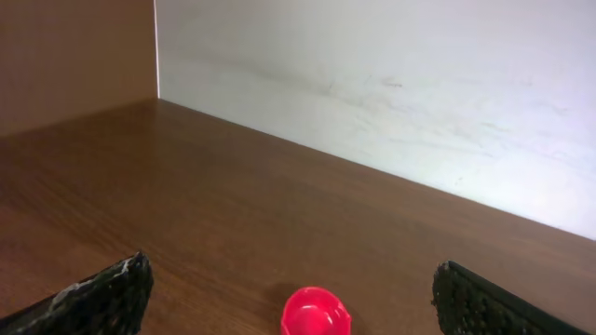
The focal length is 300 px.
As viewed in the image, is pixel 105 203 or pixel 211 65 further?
pixel 211 65

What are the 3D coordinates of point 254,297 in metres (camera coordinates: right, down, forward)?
(-0.043, 0.127, 0.295)

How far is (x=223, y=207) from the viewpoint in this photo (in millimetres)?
410

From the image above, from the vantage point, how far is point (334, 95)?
0.599 m

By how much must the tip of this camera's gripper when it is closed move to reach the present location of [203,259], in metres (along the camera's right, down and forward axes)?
(-0.101, 0.064, 0.229)

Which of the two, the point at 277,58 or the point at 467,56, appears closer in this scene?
the point at 467,56

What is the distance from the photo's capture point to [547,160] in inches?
20.61

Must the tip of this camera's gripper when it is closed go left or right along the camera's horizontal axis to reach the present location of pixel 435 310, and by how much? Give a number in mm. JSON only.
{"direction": "right", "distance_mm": 150}

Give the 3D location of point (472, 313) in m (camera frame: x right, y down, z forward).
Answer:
(0.046, 0.038, 0.079)

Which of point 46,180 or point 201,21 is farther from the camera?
point 201,21

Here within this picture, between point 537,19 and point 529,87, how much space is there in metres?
0.103

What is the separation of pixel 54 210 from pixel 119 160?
132 millimetres

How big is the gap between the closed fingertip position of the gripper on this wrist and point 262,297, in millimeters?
225

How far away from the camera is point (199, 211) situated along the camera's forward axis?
1.285 feet

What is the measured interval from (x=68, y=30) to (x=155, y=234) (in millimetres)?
418

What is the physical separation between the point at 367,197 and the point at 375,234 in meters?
0.097

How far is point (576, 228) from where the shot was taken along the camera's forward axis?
549mm

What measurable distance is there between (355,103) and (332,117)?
0.175ft

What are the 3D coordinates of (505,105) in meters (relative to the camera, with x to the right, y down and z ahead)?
(0.354, -0.107, 0.513)

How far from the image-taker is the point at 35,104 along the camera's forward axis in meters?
0.488

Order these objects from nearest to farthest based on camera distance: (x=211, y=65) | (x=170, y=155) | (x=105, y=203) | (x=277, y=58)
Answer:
(x=105, y=203)
(x=170, y=155)
(x=277, y=58)
(x=211, y=65)

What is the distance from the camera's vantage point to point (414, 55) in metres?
0.529

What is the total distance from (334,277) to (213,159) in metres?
0.293

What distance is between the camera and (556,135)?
506mm

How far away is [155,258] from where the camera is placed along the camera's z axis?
12.30 inches

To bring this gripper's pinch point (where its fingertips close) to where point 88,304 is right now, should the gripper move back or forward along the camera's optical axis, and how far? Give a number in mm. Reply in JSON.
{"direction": "back", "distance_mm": 29}

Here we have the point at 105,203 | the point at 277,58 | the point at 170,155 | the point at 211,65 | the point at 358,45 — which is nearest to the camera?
the point at 105,203
